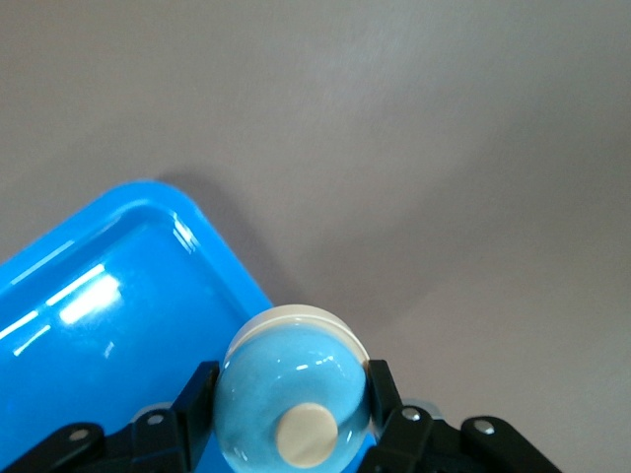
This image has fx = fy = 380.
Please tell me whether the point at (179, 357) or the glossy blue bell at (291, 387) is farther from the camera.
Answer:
The point at (179, 357)
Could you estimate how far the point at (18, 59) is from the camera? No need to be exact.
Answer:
23 cm
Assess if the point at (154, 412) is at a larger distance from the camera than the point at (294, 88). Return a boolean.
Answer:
False
